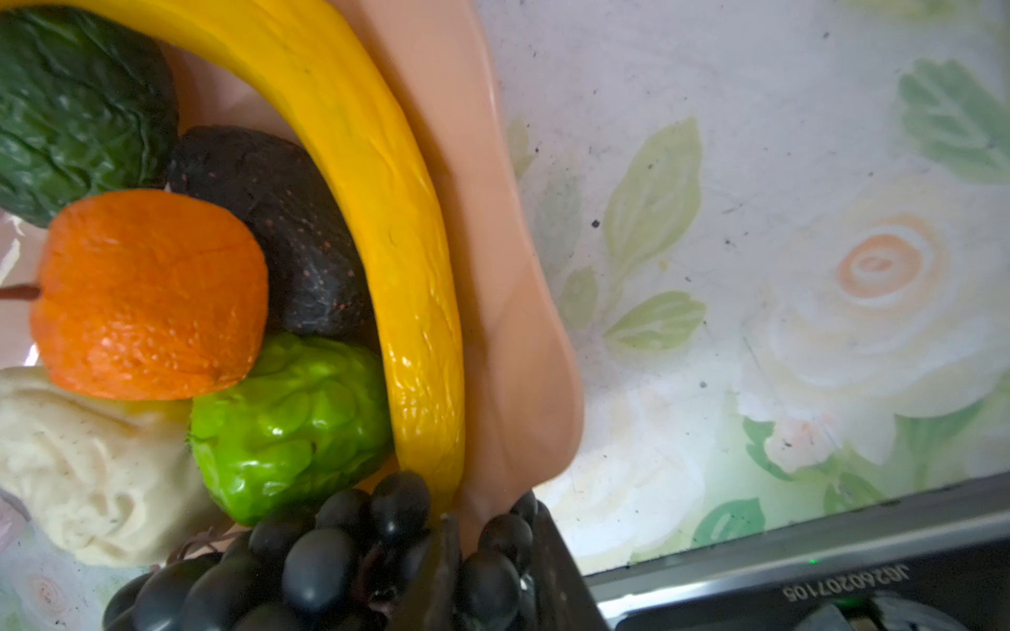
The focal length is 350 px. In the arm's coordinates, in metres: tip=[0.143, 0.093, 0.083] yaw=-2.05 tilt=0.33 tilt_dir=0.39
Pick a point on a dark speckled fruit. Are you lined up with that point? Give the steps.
Dark speckled fruit: at (284, 242)
Where the gripper would land: (490, 537)
Offset right in the picture: about -0.070 m
Offset up in the picture: about 0.070 m
Picture right, in the arm's axes = (cos(yaw), sin(yaw)) = (cos(-2.05), sin(-2.05)) = (-0.461, -0.887)
Picture up, in the arm's axes = (-sin(yaw), cos(yaw)) = (0.887, -0.461)
Move = offset right * picture right + offset up * picture up = -0.070 * (-0.461, -0.887) + 0.070 * (0.887, -0.461) = (0.094, 0.030) m
Target = tip + move = (0.143, 0.093) + (0.094, 0.030) = (0.237, 0.123) m
Distance to move = sqrt(0.094^2 + 0.030^2) = 0.099 m
Lined up (within 0.02 m)? 0.099 >= 0.02, so no
